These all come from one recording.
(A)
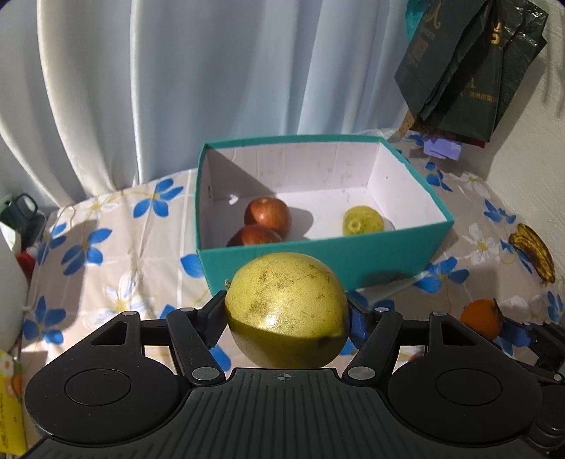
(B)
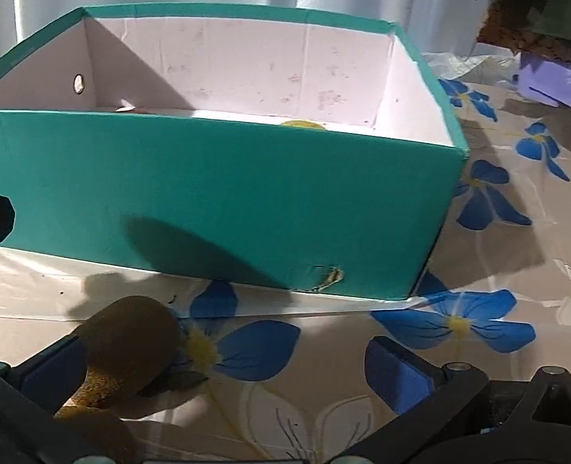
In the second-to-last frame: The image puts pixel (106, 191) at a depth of 42.7 centimetres.
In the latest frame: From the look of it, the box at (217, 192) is 20.8 centimetres from the camera.
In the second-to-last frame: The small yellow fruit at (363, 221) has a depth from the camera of 32.6 centimetres.
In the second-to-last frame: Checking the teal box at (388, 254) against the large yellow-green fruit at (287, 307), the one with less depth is the large yellow-green fruit.
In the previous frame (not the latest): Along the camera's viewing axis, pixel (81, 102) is 28.4 centimetres out.
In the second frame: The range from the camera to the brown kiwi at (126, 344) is 17.9 centimetres.
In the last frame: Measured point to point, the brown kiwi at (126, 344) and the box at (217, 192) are 8.3 centimetres apart.
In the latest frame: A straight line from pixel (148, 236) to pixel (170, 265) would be 2.4 centimetres long.
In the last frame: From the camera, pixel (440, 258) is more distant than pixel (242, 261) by 4.4 centimetres.
